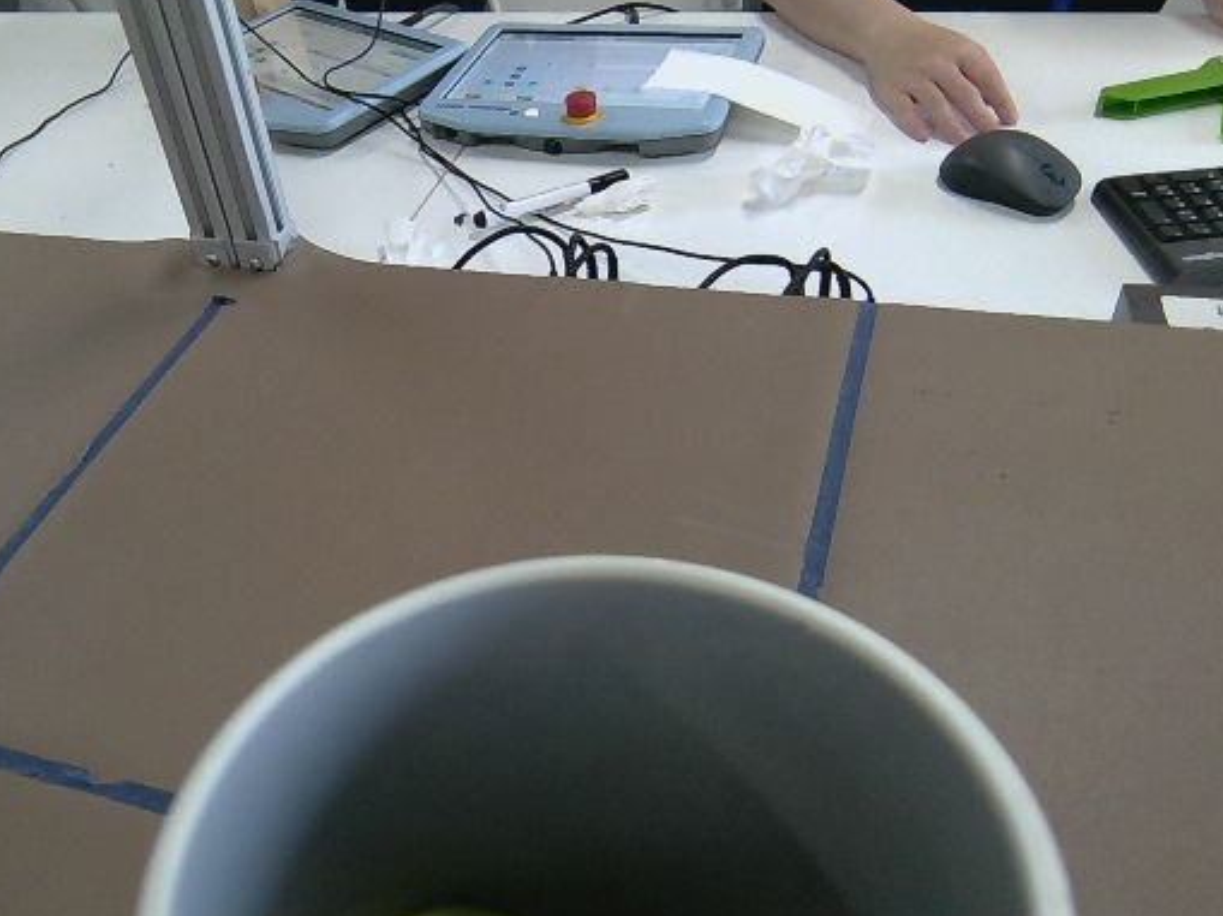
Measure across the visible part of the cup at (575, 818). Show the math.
Real span ≈ 8.9 cm
Endpoints: (169, 818), (1043, 818)
Span in pixels = 1043 - 169 = 874 px
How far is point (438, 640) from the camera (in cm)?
13.6
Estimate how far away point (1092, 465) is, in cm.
52.7
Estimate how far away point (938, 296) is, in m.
0.803
